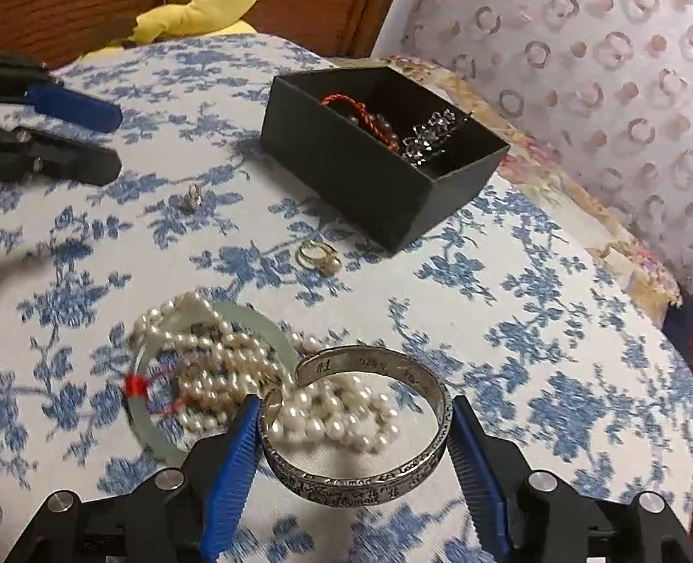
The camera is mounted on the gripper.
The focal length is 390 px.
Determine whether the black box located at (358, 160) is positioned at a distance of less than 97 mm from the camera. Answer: No
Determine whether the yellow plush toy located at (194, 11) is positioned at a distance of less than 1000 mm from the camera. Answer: Yes
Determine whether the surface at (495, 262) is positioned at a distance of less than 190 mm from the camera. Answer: No
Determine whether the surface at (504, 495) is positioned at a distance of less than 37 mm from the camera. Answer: No
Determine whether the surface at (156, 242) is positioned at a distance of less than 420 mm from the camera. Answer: Yes
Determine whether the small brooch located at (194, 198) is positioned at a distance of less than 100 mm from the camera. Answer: No
